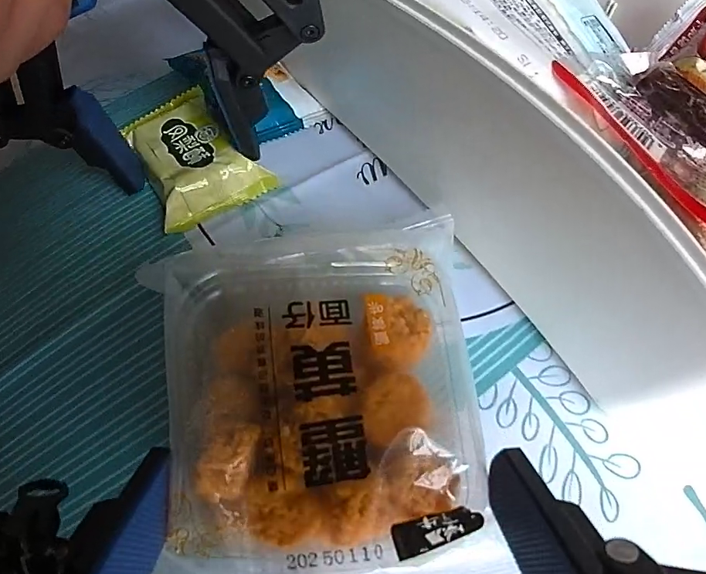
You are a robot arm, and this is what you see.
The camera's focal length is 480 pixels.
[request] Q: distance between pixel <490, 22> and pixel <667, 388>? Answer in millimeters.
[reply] about 121 mm
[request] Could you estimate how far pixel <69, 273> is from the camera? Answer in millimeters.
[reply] about 170 mm
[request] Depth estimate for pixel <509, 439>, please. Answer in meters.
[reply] about 0.149 m
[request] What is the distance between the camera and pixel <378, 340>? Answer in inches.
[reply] about 5.1 in
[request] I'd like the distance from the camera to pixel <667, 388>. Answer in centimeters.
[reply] about 11.1 cm
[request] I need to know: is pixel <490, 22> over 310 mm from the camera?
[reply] no
